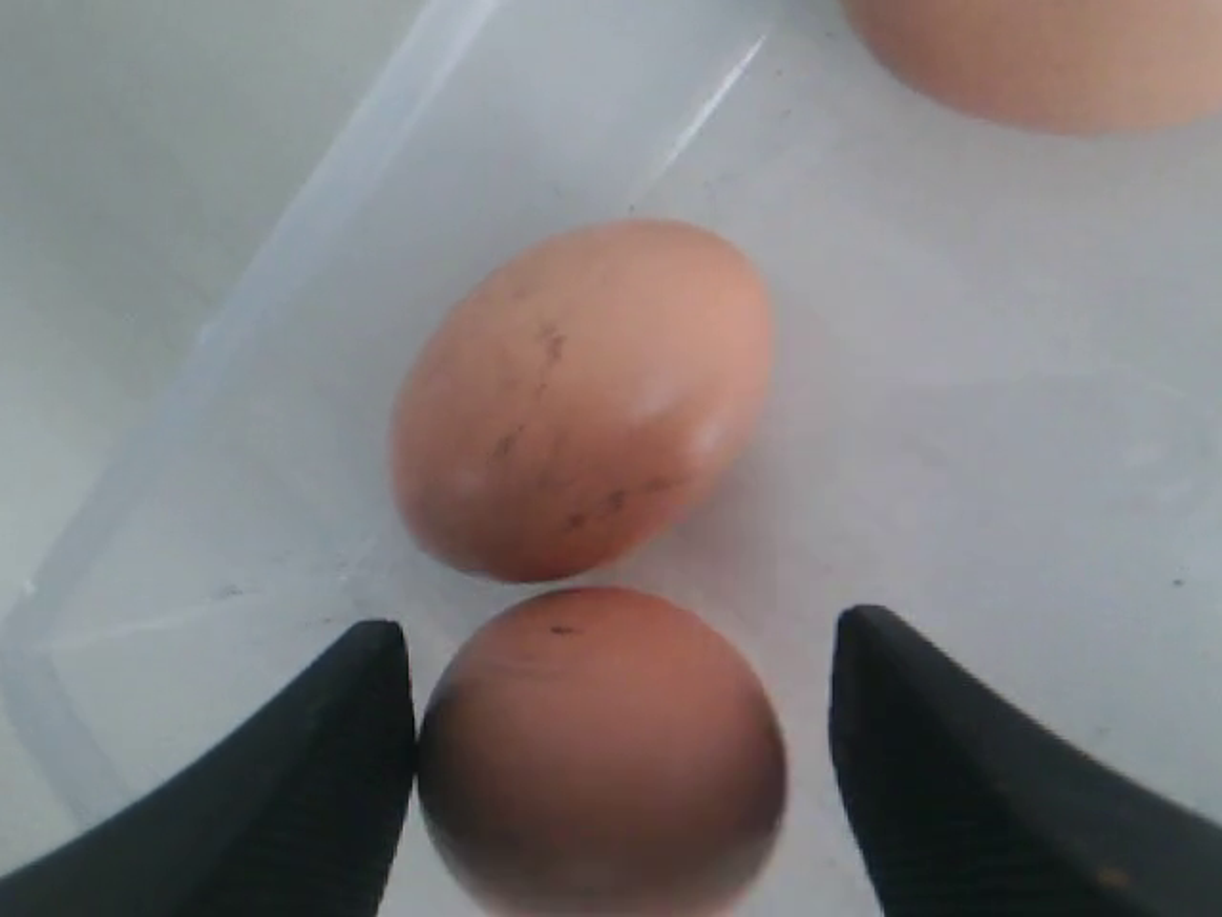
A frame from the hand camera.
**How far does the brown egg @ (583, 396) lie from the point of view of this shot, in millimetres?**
109

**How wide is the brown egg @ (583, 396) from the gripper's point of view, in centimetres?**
5.5

